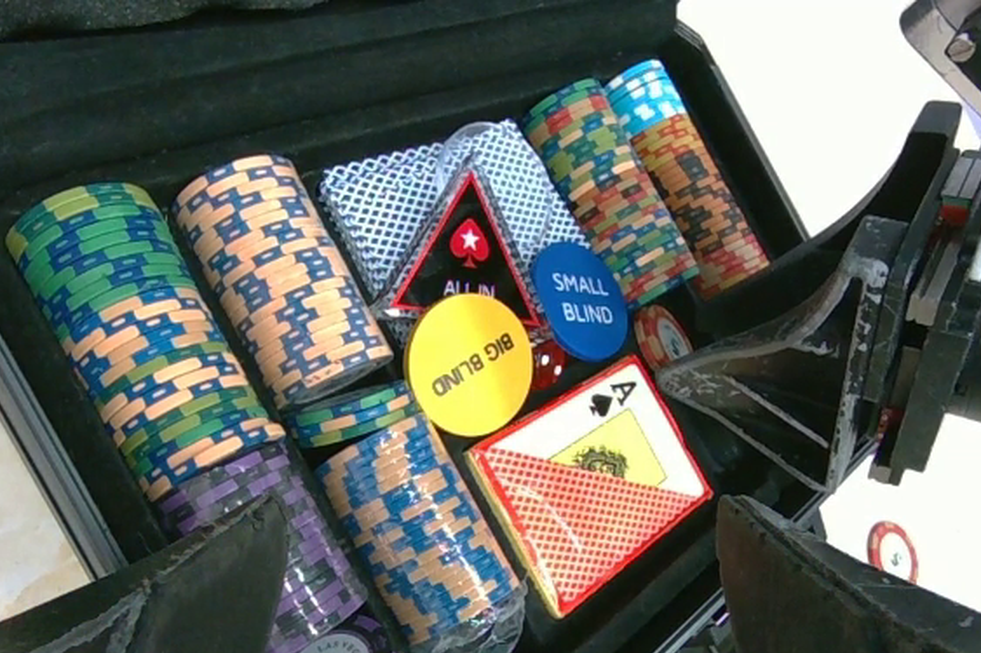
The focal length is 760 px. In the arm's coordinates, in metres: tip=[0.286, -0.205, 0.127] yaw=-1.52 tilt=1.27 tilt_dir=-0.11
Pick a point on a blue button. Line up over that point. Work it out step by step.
Blue button: pixel (577, 286)
Going straight down, the gripper lands at: (368, 573)
Error right in the picture ≈ 0.076 m
Error up in the picture ≈ 0.116 m
Picture right, in the arm's axes = (cos(yaw), sin(yaw)) = (cos(-1.52), sin(-1.52)) = (0.051, -0.999)
Picture up, in the arm's axes = (-sin(yaw), cos(yaw)) = (0.999, 0.051)
Move = error right × picture right + error up × picture up = 0.076 × (0.051, -0.999) + 0.116 × (0.999, 0.051) = (0.120, -0.070) m
New position = tip + move = (0.286, -0.205) + (0.120, -0.070) = (0.406, -0.275) m
Length of the move = √(0.120² + (-0.070)²) = 0.139 m
Lined up already (within 0.02 m)? 0.139 ≥ 0.02, so no
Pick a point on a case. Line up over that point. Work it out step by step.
Case: pixel (74, 91)
Going straight down, the gripper lands at: (368, 573)
Error right in the picture ≈ -0.095 m
Error up in the picture ≈ 0.105 m
Picture right, in the arm's axes = (cos(yaw), sin(yaw)) = (cos(-1.52), sin(-1.52)) = (0.051, -0.999)
Picture up, in the arm's axes = (-sin(yaw), cos(yaw)) = (0.999, 0.051)
Move = error right × picture right + error up × picture up = -0.095 × (0.051, -0.999) + 0.105 × (0.999, 0.051) = (0.100, 0.100) m
New position = tip + move = (0.286, -0.205) + (0.100, 0.100) = (0.386, -0.105) m
Length of the move = √(0.100² + 0.100²) = 0.141 m
Lined up already (within 0.02 m)? 0.141 ≥ 0.02, so no
